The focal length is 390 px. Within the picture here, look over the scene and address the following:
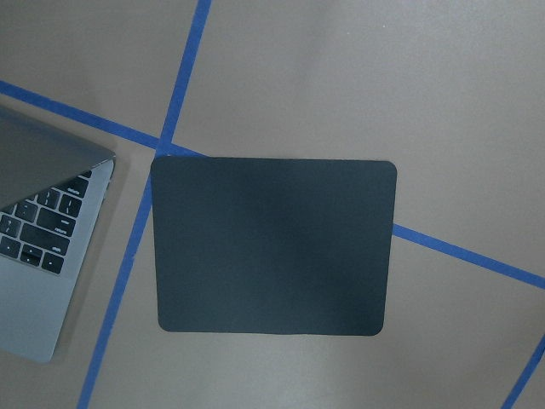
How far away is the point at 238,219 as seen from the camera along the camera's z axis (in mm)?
345

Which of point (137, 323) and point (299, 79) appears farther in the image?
point (137, 323)

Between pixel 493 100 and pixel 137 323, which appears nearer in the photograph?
pixel 493 100

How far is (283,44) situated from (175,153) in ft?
0.41

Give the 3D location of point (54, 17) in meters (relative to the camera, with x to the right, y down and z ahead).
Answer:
(-0.172, -0.146, 0.308)

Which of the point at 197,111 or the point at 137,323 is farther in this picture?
the point at 137,323

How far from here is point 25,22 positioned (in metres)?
0.31

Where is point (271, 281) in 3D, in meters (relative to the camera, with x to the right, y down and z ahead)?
(-0.001, 0.072, 0.358)

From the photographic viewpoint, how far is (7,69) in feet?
1.04

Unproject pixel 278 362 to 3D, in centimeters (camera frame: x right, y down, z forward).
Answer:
(0.6, 15.3, 37.8)

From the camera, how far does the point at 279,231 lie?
13.67 inches

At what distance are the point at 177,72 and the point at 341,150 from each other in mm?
149

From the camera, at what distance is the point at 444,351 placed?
0.38 meters

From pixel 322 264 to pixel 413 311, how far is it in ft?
0.32

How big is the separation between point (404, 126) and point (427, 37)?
7.0 centimetres

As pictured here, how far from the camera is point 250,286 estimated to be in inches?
14.15

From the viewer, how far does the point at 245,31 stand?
0.31 meters

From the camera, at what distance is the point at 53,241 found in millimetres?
342

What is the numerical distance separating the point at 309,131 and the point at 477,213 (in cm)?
16.4

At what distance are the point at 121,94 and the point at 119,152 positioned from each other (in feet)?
0.16

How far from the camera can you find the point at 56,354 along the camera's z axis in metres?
0.38
